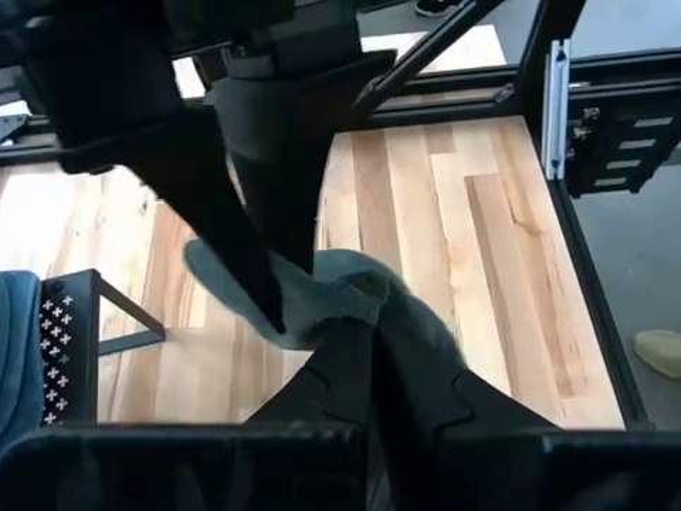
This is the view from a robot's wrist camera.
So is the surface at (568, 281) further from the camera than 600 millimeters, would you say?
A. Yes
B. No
B
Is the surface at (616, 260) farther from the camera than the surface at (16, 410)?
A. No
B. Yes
B
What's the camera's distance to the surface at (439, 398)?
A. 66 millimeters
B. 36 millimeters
A
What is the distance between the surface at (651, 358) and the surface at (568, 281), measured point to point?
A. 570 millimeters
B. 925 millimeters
B
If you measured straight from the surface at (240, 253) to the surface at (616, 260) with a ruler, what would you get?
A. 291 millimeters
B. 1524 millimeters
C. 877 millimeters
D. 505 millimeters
B
